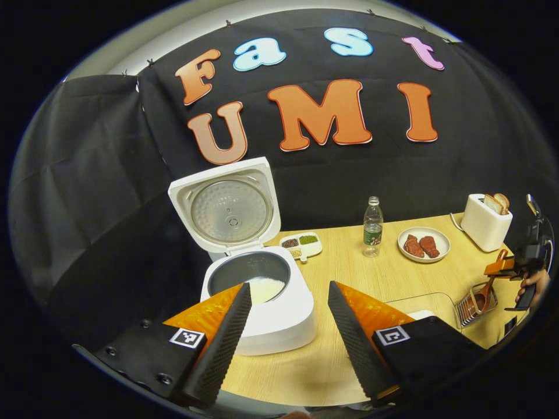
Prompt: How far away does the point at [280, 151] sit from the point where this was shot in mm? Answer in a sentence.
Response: The camera is separated from the point at [280, 151] by 714 mm.

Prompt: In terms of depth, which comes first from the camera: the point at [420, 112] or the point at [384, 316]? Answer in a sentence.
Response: Of the point at [420, 112] and the point at [384, 316], the one in front from the camera's view is the point at [384, 316].

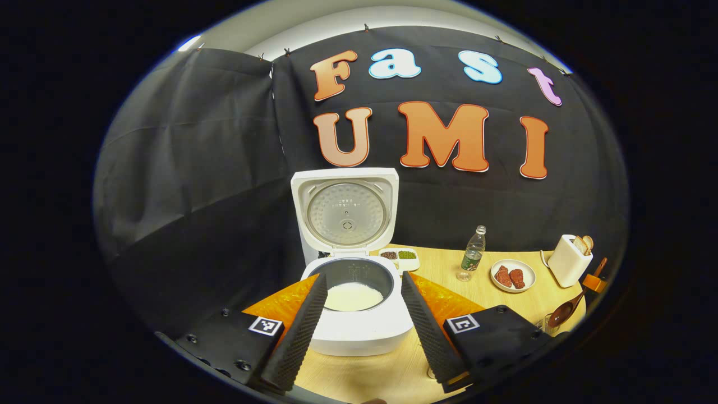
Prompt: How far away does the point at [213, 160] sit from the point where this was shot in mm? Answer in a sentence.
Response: The camera is separated from the point at [213, 160] by 515 mm.

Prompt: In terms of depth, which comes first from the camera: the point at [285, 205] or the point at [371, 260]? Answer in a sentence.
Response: Of the point at [285, 205] and the point at [371, 260], the one in front from the camera's view is the point at [371, 260].

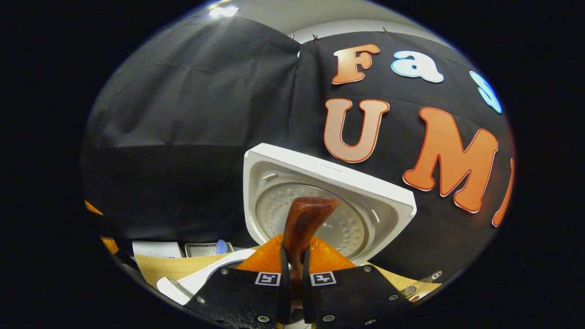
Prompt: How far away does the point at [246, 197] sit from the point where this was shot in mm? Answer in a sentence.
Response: The camera is separated from the point at [246, 197] by 199 mm.

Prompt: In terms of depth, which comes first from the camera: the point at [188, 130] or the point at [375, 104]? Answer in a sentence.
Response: Of the point at [188, 130] and the point at [375, 104], the one in front from the camera's view is the point at [375, 104].

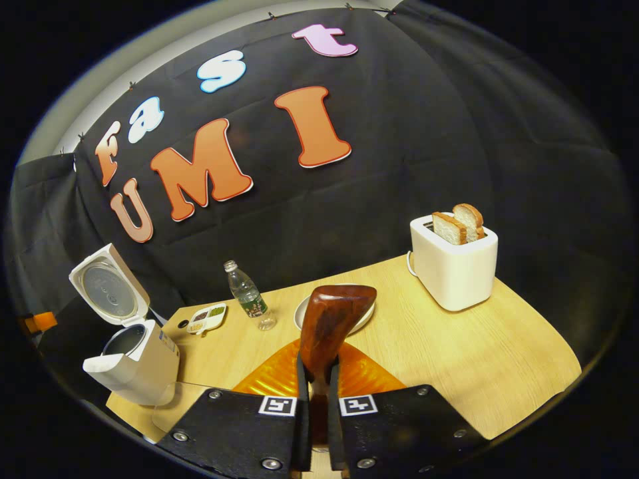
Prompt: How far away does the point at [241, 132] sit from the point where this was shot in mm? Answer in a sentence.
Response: The camera is separated from the point at [241, 132] by 530 mm.

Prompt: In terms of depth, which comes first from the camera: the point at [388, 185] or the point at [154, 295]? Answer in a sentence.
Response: Of the point at [388, 185] and the point at [154, 295], the one in front from the camera's view is the point at [388, 185].

